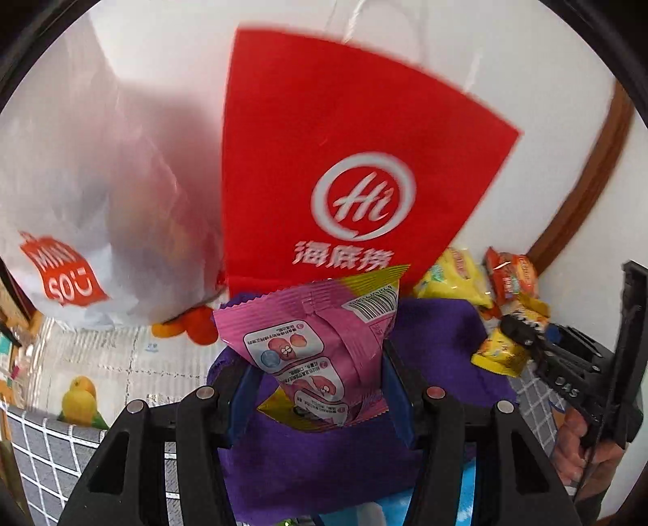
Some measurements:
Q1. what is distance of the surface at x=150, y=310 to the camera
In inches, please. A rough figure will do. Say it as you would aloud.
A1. Eight inches

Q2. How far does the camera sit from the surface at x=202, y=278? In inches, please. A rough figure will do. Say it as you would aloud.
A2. Ten inches

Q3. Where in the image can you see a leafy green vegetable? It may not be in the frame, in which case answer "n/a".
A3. n/a

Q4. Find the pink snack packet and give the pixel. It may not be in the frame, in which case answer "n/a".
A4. x=320, y=348

